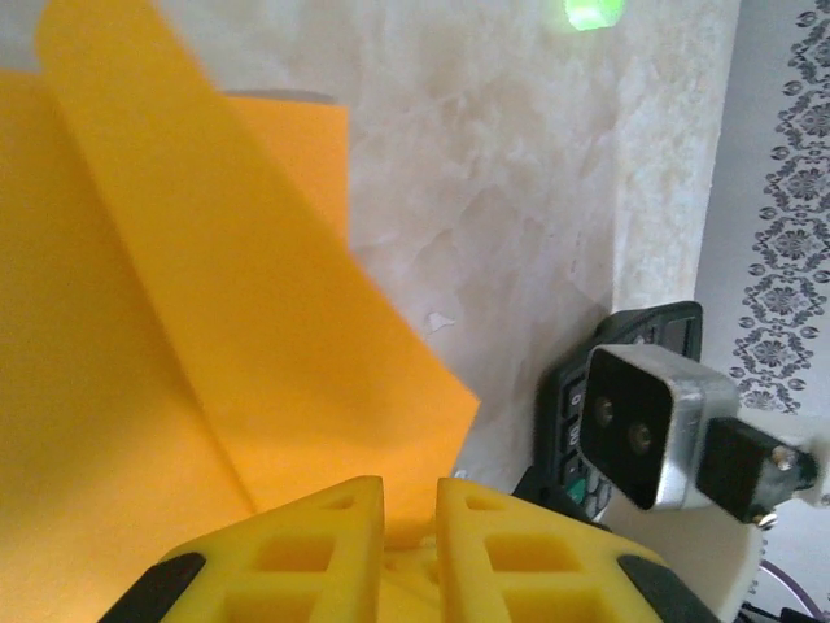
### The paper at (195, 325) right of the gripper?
no

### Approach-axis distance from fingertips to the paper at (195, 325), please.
I'd say 0.021 m.

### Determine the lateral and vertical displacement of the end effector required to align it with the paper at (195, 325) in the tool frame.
Move the gripper 0.043 m left and 0.026 m up.

